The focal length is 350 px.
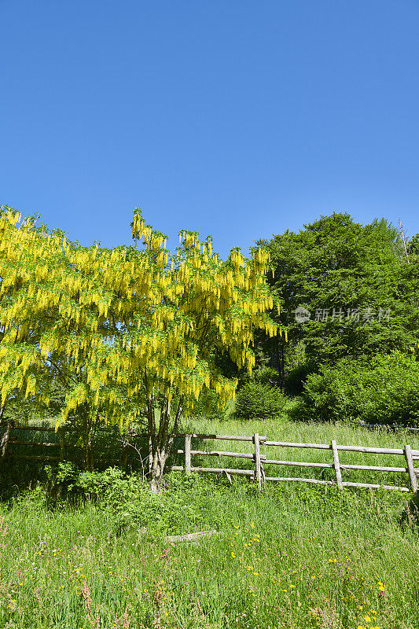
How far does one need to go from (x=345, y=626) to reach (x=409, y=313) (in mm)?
22841

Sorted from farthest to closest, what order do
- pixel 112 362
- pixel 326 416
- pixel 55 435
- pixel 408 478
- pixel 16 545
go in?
pixel 326 416, pixel 55 435, pixel 408 478, pixel 112 362, pixel 16 545

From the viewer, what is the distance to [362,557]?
4.30m

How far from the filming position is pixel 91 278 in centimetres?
779

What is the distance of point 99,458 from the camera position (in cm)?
916

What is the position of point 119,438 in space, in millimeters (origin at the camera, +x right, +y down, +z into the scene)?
(-2388, 3270, 9289)

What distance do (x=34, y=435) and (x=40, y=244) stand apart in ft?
28.2

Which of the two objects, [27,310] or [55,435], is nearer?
[27,310]

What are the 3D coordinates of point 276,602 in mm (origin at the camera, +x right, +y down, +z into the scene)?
(583, 2513, 3068)

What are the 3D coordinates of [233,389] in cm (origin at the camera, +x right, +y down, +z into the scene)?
(57, 180, 845)

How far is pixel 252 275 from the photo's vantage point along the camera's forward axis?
852 cm

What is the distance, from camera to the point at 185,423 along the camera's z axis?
17.0 meters

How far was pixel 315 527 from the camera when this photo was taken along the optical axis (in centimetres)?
577

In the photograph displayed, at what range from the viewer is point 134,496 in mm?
6605

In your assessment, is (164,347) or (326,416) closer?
(164,347)

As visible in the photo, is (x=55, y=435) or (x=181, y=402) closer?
(x=181, y=402)

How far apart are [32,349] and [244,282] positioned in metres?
4.84

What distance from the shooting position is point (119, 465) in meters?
9.06

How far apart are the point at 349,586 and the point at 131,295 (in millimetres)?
6390

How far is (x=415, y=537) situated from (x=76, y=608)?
4930 mm

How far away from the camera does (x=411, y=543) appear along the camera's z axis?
5.01 m

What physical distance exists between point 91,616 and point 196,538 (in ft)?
9.11

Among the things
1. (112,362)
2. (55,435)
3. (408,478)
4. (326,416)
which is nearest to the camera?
(112,362)
